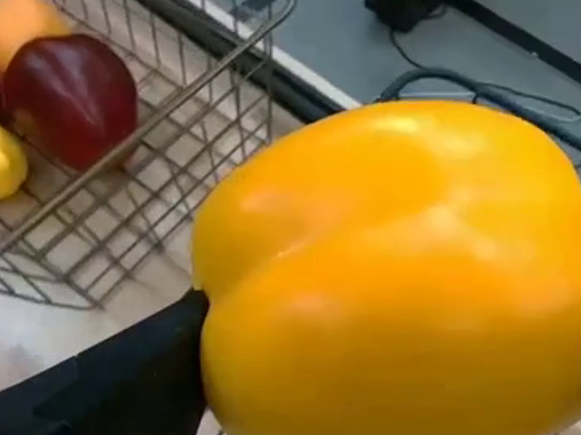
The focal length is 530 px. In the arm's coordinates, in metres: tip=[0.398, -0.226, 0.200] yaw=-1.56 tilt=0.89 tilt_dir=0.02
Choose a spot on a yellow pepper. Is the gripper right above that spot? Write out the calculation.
Yellow pepper: pixel (408, 289)
Where the gripper would land: (417, 318)
Gap right in the picture ≈ -0.004 m
Gap up in the picture ≈ -0.006 m (as if seen from straight overhead; perspective puts the point's pixel above the landing spot)
Picture right, in the arm's axes = (cos(yaw), sin(yaw)) = (cos(-1.56), sin(-1.56)) = (0.011, -1.000)
Picture up, in the arm's axes = (-sin(yaw), cos(yaw)) = (1.000, 0.011)
Move = gap right · picture right + gap up · picture up = -0.004 · (0.011, -1.000) + (-0.006) · (1.000, 0.011) = (-0.006, 0.004) m
Goal = tip + move = (0.398, -0.226) + (-0.006, 0.004) = (0.392, -0.222) m
Distance to move = √((-0.006)² + 0.004²) = 0.007 m
Lined up (within 0.02 m)? 0.007 < 0.02, so yes
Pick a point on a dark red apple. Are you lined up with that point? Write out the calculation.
Dark red apple: pixel (73, 97)
Where the gripper would land: (417, 318)
Gap right in the picture ≈ -0.189 m
Gap up in the picture ≈ 0.188 m
Picture right, in the arm's axes = (cos(yaw), sin(yaw)) = (cos(-1.56), sin(-1.56)) = (0.011, -1.000)
Picture up, in the arm's axes = (-sin(yaw), cos(yaw)) = (1.000, 0.011)
Move = gap right · picture right + gap up · picture up = -0.189 · (0.011, -1.000) + 0.188 · (1.000, 0.011) = (0.186, 0.191) m
Goal = tip + move = (0.398, -0.226) + (0.186, 0.191) = (0.584, -0.035) m
Distance to move = √(0.186² + 0.191²) = 0.267 m
Lined up (within 0.02 m)? 0.267 ≥ 0.02, so no
